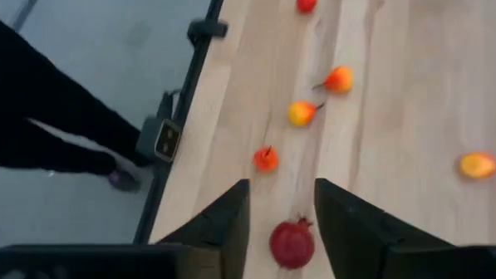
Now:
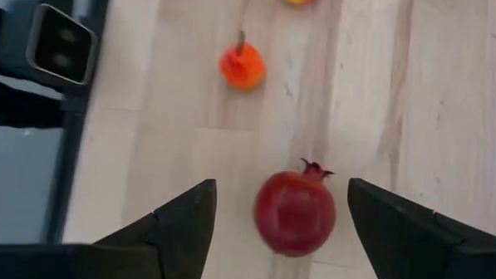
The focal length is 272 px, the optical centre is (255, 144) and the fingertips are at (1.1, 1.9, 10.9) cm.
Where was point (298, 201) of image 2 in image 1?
[294, 239]
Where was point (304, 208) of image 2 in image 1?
[297, 242]
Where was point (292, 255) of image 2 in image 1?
[290, 268]
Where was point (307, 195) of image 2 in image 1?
[299, 235]
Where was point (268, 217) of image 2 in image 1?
[278, 247]
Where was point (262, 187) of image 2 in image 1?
[274, 230]
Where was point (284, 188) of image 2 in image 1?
[287, 231]
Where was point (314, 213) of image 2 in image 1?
[303, 245]
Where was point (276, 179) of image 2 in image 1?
[282, 226]
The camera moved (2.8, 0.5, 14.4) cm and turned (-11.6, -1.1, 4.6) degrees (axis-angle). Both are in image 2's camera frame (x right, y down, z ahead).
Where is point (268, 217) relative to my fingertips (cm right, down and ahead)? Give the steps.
Match in image 1: (278, 247)
Lens distortion: small
Corrected for the turn = (278, 247) rotated by (11.6, 1.1, -4.6) degrees = (288, 186)
Parallax in y = 186 - 217 = -31 px
Pixels from centre = 186 - 144 = 42 px
Depth = (focal length * move down - pixels from centre * move ahead) / parallax = (272 * 0.5 - 42 * 14.4) / (-31) = (136 - 604.8) / (-31) = -468.8 / (-31) = 15.1 cm
Right of the camera = (x - centre x) * depth / focal length = (268 - 255) * 15.1 / 272 = 0.7 cm
Down from the camera = (y - centre y) * depth / focal length = (217 - 144) * 15.1 / 272 = 4.1 cm
From the fingertips = (right, down, depth) - fingertips = (0.7, 4.1, 15.1) - (1.1, 1.9, 10.9) = (-0.4, 2.2, 4.2) cm
Would closing now pinch that exact spot? no
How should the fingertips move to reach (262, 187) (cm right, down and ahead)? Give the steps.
Match in image 1: (274, 230)
Lens distortion: small
Corrected for the turn = (274, 230) rotated by (11.6, 1.1, -4.6) degrees = (283, 171)
Parallax in x = 283 - 262 = 21 px
Pixels from centre = 283 - 255 = 28 px
Depth = (focal length * move right - pixels from centre * move ahead) / parallax = (272 * 2.8 - 28 * 14.4) / 21 = (761.6 - 403.2) / 21 = 358.4 / 21 = 17.1 cm
Right of the camera = (x - centre x) * depth / focal length = (262 - 255) * 17.1 / 272 = 0.4 cm
Down from the camera = (y - centre y) * depth / focal length = (187 - 144) * 17.1 / 272 = 2.7 cm
From the fingertips = (right, down, depth) - fingertips = (0.4, 2.7, 17.1) - (1.1, 1.9, 10.9) = (-0.7, 0.8, 6.2) cm
Would closing now pinch that exact spot? no
